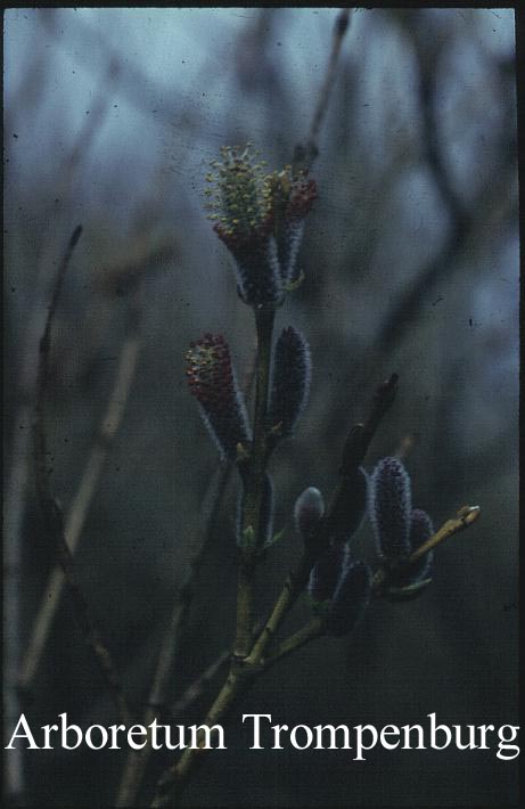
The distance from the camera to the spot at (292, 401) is 30.2 centimeters.
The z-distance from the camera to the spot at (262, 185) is 32.0 centimeters.
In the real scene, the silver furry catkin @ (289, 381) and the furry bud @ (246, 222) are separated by 4.3 centimeters, point to point.
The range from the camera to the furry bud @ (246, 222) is 31.3 centimeters.
